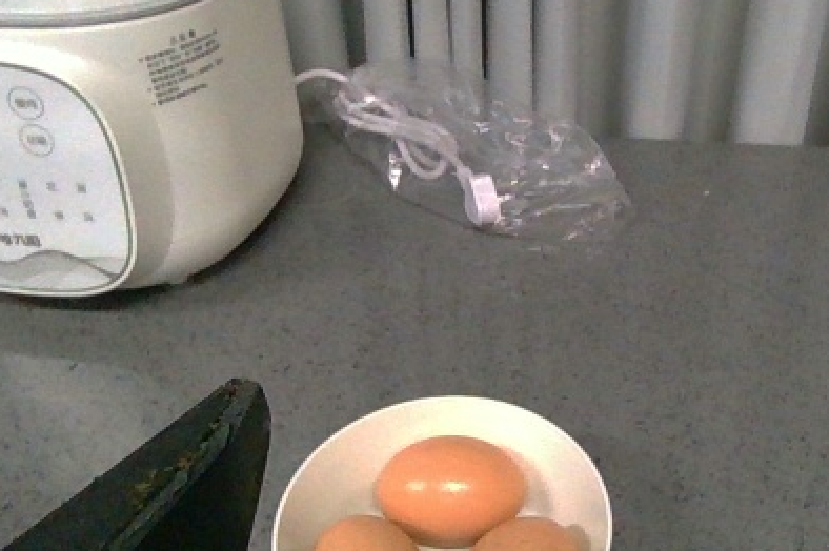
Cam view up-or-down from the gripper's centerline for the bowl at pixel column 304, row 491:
down
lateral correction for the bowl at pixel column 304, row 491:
left
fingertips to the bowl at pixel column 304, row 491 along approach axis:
5.5 in
